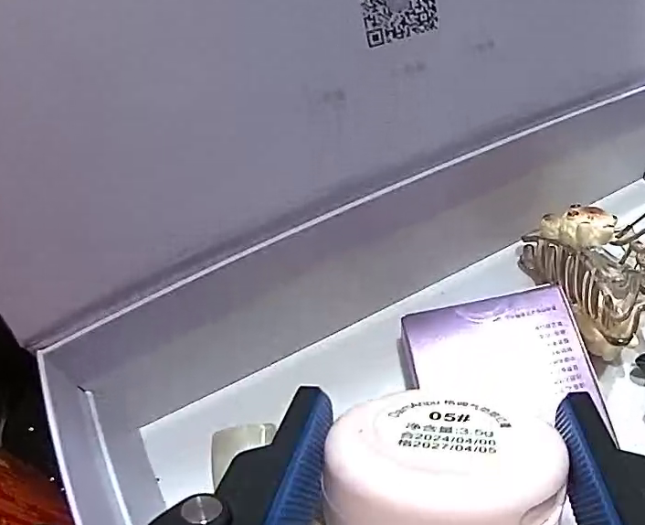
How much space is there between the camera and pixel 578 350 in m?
0.147

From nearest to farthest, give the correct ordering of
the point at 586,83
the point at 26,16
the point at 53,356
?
the point at 26,16, the point at 53,356, the point at 586,83

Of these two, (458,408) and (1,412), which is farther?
(1,412)

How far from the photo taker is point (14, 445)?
0.171m

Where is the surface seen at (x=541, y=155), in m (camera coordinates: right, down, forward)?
(0.064, -0.032, 0.155)

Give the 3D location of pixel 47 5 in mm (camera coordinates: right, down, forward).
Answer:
(-56, -48, 92)

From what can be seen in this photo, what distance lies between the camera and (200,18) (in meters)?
0.104

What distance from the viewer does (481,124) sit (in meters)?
0.140

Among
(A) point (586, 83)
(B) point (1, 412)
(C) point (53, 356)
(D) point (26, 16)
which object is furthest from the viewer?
(B) point (1, 412)

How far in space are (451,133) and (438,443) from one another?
0.256 feet

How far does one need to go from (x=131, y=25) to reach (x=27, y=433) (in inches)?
5.72

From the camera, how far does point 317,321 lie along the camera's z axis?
16.5 centimetres

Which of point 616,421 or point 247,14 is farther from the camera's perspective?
point 616,421

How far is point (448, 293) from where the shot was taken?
0.583 ft

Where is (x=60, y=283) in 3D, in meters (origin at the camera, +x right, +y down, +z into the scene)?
(-0.061, 0.005, 0.120)

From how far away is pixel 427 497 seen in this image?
0.091m

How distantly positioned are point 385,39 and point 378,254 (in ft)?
0.196

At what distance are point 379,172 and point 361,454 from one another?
6.9cm

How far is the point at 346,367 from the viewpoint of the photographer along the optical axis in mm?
169

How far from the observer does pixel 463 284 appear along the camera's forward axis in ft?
0.587

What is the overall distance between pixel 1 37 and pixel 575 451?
13.7 cm

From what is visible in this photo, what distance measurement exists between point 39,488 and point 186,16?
12.7cm
